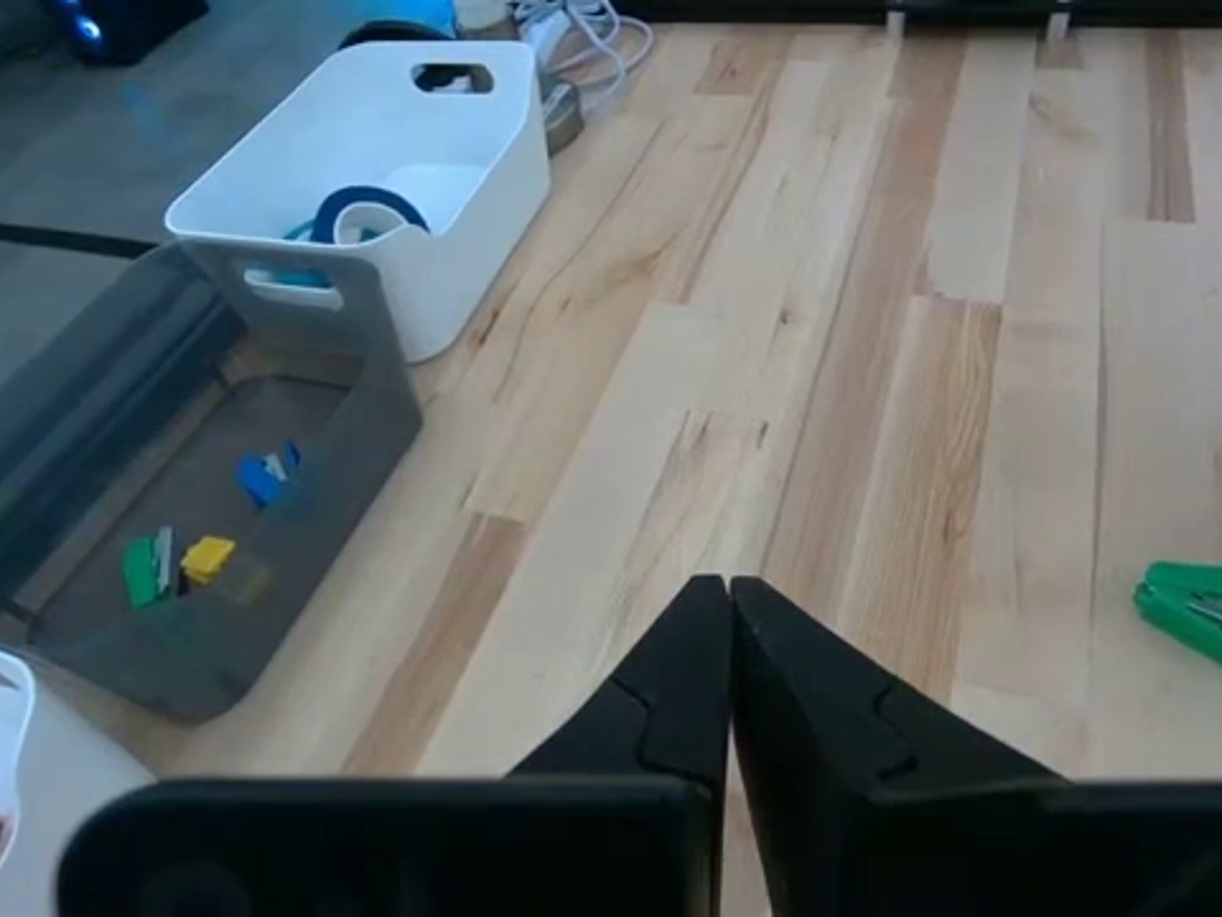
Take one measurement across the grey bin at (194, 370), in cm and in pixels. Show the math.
Real span ≈ 16.0 cm
Edge pixels: (21, 369), (326, 568)
Span in the image = √((326 - 21)² + (568 - 369)²) = 364 px
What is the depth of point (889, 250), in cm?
44.0
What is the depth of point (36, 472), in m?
0.365
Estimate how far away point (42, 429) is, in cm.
36.4
